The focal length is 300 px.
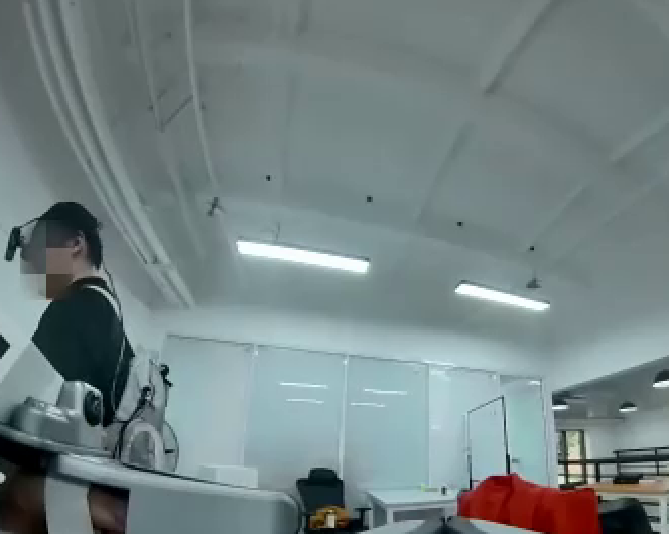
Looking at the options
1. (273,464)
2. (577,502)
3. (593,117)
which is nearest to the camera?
(577,502)

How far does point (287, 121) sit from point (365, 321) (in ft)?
8.32

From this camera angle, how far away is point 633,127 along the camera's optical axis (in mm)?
1995

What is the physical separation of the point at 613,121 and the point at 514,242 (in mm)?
1893

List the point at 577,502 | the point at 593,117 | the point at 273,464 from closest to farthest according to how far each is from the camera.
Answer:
the point at 577,502 < the point at 593,117 < the point at 273,464

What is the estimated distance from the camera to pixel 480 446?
287.4cm

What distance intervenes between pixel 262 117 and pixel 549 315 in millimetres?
4917

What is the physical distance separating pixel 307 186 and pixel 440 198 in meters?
1.47

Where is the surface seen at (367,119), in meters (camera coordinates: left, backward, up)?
(-0.243, -2.909, 1.367)

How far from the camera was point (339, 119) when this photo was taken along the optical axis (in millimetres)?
2969

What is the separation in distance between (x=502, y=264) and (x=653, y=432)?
242.31 inches

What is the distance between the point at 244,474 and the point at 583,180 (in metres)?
4.55

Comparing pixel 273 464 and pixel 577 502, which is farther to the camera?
pixel 273 464

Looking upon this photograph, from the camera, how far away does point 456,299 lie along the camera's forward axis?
14.842 ft

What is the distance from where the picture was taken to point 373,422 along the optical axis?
11.463ft

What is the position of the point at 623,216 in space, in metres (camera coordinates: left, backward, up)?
(-3.264, -2.680, 0.891)

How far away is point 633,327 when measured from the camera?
2632mm

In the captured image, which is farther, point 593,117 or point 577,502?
point 593,117

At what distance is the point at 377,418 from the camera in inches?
138.90

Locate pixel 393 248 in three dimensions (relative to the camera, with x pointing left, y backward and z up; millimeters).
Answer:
(-739, -3969, 247)

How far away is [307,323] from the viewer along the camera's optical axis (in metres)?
4.13

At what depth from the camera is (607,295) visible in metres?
3.24

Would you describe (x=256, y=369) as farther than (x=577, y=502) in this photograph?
Yes
